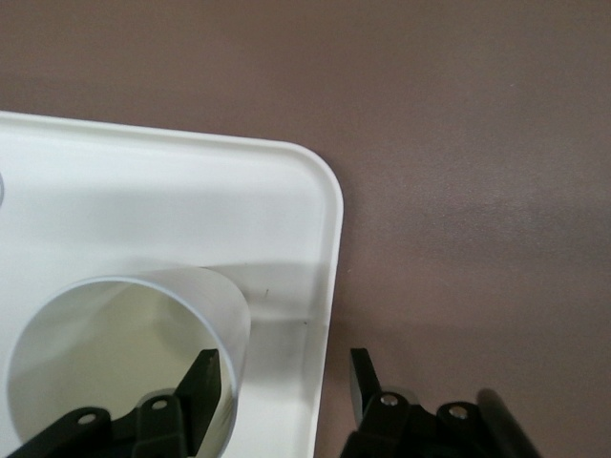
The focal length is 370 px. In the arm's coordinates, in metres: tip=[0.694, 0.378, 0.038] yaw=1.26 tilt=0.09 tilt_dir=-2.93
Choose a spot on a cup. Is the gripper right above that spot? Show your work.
Cup: pixel (115, 339)
Where the gripper would land: (290, 338)
Error right in the picture ≈ -0.079 m
Error up in the picture ≈ 0.010 m
Picture right, in the arm's axes = (cos(yaw), sin(yaw)) = (cos(1.26), sin(1.26)) = (0.306, 0.952)
Picture up, in the arm's axes = (-sin(yaw), cos(yaw)) = (-0.952, 0.306)
Move = error right · picture right + error up · picture up = -0.079 · (0.306, 0.952) + 0.010 · (-0.952, 0.306) = (-0.034, -0.072) m
Target = tip + move = (0.694, 0.378) + (-0.034, -0.072) = (0.660, 0.306) m
Distance to move = √((-0.034)² + (-0.072)²) = 0.080 m
Lined up (within 0.02 m)? 0.080 ≥ 0.02, so no
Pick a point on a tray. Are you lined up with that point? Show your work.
Tray: pixel (102, 199)
Where the gripper would land: (290, 338)
Error right in the picture ≈ -0.100 m
Error up in the picture ≈ 0.077 m
Picture right, in the arm's axes = (cos(yaw), sin(yaw)) = (cos(1.26), sin(1.26)) = (0.306, 0.952)
Picture up, in the arm's axes = (-sin(yaw), cos(yaw)) = (-0.952, 0.306)
Move = error right · picture right + error up · picture up = -0.100 · (0.306, 0.952) + 0.077 · (-0.952, 0.306) = (-0.104, -0.072) m
Target = tip + move = (0.694, 0.378) + (-0.104, -0.072) = (0.590, 0.306) m
Distance to move = √((-0.104)² + (-0.072)²) = 0.126 m
Lined up (within 0.02 m)? 0.126 ≥ 0.02, so no
